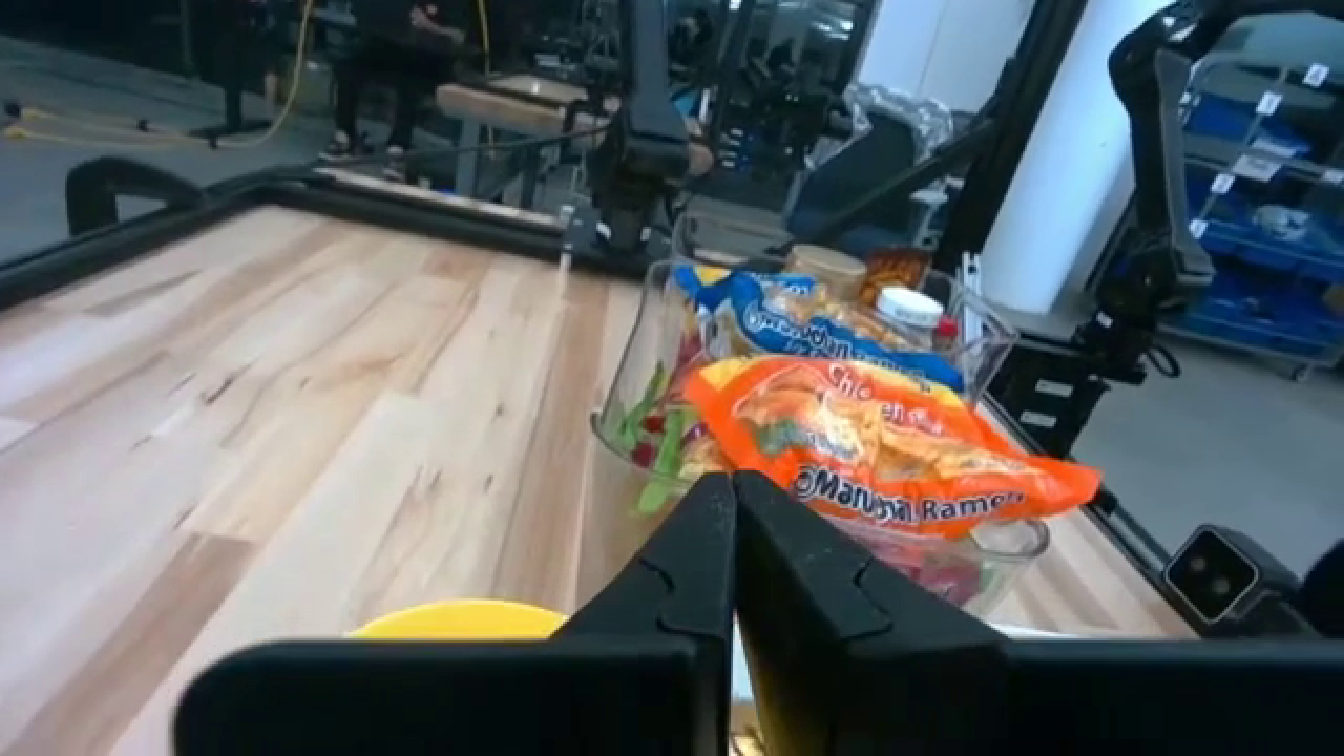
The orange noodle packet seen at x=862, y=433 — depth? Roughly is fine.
27 cm.
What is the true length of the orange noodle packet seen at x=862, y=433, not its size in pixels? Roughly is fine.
16 cm.
